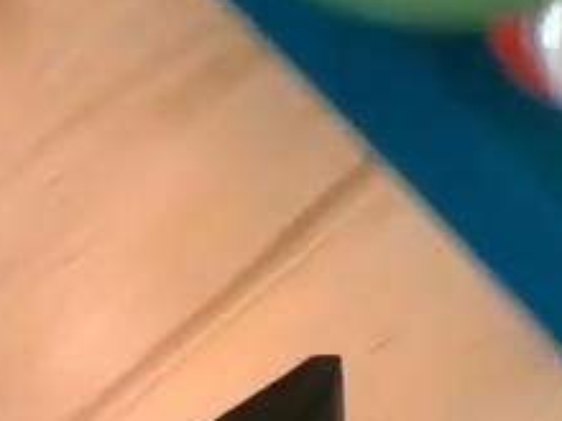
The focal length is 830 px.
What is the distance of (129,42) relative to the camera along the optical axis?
8.08 inches

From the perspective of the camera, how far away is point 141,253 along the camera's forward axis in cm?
22.7

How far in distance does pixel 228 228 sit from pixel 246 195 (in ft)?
0.035

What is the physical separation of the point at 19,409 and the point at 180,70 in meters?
0.112

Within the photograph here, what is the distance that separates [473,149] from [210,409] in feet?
0.353

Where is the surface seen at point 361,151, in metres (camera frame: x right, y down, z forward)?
(0.021, -0.015, 0.211)

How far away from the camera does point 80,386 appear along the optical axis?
24.5cm

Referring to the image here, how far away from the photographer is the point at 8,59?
21.0 centimetres

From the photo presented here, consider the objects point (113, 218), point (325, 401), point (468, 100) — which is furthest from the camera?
point (113, 218)

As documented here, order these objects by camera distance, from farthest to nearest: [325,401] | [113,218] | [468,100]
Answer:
[113,218] → [468,100] → [325,401]

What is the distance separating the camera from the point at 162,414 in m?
0.247

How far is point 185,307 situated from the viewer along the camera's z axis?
23.2cm

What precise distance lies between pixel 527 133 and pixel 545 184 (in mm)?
15

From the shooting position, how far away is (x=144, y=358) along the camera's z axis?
0.787 ft

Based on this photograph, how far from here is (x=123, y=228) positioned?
0.224 meters

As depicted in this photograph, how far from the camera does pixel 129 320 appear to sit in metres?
0.235

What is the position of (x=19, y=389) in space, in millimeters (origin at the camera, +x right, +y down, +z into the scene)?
(-72, 51, 247)

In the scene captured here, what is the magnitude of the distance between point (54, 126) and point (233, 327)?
0.069 metres

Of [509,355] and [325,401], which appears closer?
[325,401]

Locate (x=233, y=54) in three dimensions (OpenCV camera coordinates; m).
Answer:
(-0.010, -0.037, 0.204)

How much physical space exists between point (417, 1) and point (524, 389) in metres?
0.193
